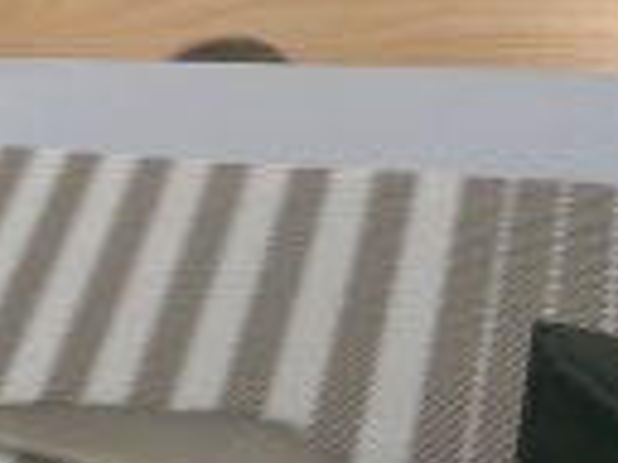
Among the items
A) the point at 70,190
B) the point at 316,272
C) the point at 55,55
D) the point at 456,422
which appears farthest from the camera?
the point at 55,55

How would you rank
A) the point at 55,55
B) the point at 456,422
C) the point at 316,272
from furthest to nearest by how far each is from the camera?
1. the point at 55,55
2. the point at 316,272
3. the point at 456,422

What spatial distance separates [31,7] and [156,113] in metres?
0.113

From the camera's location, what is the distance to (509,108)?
300mm

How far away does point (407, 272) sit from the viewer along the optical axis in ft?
0.875

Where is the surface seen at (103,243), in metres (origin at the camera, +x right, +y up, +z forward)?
(-0.057, -0.003, 0.285)

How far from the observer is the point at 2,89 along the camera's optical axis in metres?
0.336

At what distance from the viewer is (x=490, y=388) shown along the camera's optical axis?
0.795ft

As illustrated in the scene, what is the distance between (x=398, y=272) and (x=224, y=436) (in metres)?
0.061

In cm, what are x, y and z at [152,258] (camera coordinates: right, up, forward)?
(-4.2, -0.7, 28.0)

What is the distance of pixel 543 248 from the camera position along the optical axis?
0.266m

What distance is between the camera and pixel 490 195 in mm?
280

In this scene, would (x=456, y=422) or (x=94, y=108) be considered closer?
(x=456, y=422)

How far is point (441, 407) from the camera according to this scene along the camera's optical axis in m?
0.240

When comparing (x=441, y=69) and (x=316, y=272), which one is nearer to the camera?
(x=316, y=272)

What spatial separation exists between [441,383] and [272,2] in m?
0.182

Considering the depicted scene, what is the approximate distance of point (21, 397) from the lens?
0.836 feet

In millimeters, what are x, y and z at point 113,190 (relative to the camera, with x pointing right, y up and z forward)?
(-56, 12, 298)

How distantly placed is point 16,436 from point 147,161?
9.4 centimetres

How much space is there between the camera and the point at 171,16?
383 mm

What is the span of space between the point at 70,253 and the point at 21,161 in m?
0.044
